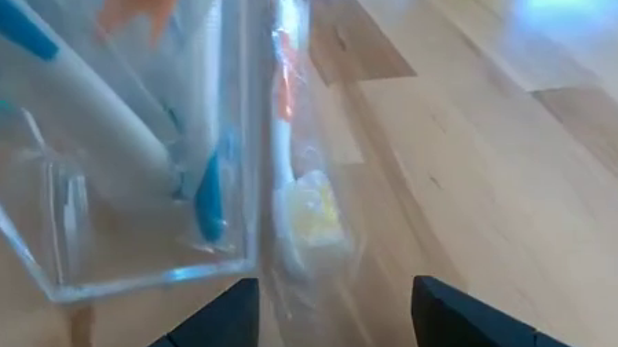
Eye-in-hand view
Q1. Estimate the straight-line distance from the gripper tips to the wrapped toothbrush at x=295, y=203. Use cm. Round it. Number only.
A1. 4

